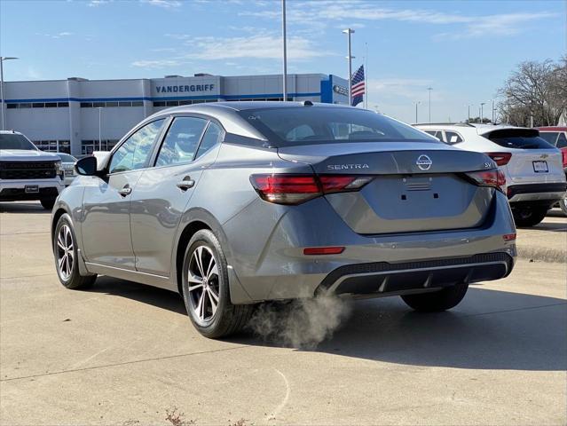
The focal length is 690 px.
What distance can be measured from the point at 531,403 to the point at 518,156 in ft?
27.3

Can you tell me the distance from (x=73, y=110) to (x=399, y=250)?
2916 inches

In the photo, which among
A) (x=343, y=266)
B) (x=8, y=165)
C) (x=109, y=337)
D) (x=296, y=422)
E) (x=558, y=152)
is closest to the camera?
(x=296, y=422)

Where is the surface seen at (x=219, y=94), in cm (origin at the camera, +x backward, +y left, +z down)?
(-6975, 649, -1203)

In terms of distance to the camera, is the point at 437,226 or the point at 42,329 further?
the point at 42,329

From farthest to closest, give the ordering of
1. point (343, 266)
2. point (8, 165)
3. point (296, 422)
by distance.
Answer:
point (8, 165) → point (343, 266) → point (296, 422)

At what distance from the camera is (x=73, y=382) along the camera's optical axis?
3994mm

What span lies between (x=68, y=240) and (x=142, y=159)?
152 cm

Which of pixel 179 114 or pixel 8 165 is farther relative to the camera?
pixel 8 165

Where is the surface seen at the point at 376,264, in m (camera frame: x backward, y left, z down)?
(-4.18, -0.57, 0.31)

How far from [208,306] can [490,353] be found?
192 cm

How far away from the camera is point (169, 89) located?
7250 cm

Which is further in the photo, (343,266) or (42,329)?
(42,329)

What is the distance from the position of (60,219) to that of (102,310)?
1.47 metres

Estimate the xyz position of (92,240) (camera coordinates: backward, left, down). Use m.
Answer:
(-6.17, 1.71, 0.25)

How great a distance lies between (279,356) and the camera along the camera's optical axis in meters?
4.41

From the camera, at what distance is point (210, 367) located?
13.8 ft

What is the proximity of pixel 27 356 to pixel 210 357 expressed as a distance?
1231 millimetres

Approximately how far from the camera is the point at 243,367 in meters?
4.18

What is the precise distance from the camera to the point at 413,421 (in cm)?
334

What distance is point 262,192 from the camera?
4234 millimetres

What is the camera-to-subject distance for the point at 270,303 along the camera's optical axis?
4773 mm

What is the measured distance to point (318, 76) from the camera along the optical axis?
67.4 metres
